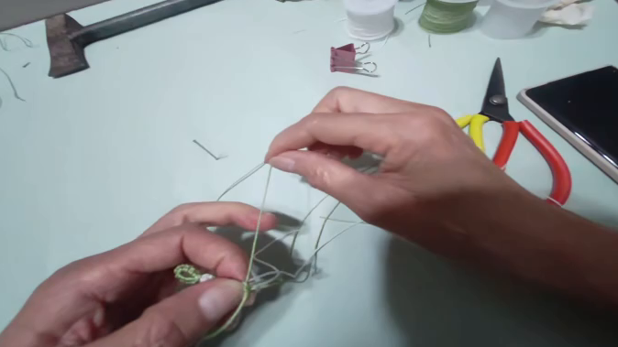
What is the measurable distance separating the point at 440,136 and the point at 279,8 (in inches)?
11.52

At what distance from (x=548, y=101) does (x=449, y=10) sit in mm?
127

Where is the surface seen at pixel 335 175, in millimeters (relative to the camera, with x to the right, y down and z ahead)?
(12, 0, 132)

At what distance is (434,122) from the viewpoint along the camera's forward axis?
105 mm

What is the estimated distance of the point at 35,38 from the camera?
323 mm

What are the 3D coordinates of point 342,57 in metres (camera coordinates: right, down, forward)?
(0.028, -0.126, 0.217)

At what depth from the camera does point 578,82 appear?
19.9 cm

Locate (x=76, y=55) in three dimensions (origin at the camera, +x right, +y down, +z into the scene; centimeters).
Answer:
(-25.8, -17.2, 28.6)

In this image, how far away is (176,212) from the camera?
15.9cm

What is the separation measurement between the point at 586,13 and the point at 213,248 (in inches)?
14.31

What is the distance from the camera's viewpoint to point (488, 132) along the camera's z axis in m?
0.204

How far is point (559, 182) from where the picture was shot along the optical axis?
0.188 metres

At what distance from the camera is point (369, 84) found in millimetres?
232

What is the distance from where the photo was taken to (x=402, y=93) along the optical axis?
22.4 centimetres

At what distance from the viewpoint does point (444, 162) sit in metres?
0.107
